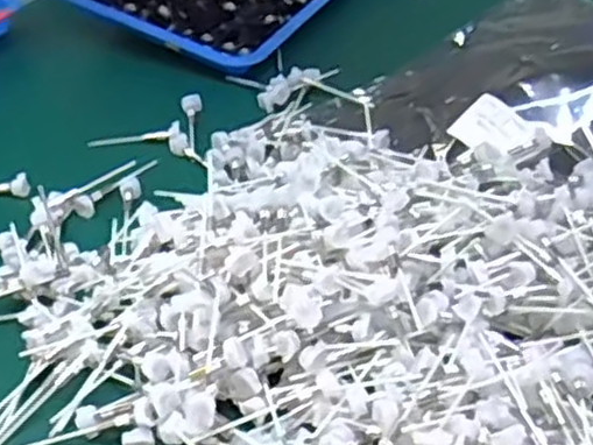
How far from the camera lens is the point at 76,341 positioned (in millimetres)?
548

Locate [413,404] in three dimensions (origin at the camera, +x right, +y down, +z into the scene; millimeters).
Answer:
(63, 99, 442)

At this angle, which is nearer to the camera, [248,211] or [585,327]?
[585,327]

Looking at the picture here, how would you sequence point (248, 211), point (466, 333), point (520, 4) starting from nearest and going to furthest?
point (466, 333), point (248, 211), point (520, 4)

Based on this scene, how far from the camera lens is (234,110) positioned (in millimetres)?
807

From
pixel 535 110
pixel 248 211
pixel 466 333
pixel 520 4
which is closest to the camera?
pixel 466 333

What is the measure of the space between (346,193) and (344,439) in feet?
0.636

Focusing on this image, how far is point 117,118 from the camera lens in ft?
2.648

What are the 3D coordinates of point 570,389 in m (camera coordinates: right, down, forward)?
(0.152, 0.093, 0.451)

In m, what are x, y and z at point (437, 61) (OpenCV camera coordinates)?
(0.141, -0.161, 0.813)

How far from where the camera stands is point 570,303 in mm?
512

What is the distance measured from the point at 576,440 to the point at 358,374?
135mm

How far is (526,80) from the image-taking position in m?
0.716

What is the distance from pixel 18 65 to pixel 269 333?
529 mm

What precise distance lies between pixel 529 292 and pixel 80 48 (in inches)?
23.15

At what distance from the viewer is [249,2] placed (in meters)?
0.911

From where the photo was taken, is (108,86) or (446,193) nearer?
(446,193)

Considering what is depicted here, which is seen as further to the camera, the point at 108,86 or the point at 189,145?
the point at 108,86

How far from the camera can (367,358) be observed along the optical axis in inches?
20.17

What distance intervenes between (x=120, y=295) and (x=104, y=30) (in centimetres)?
44.8

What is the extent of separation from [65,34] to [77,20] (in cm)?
2.6

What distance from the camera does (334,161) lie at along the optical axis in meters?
0.625

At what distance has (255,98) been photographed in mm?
812
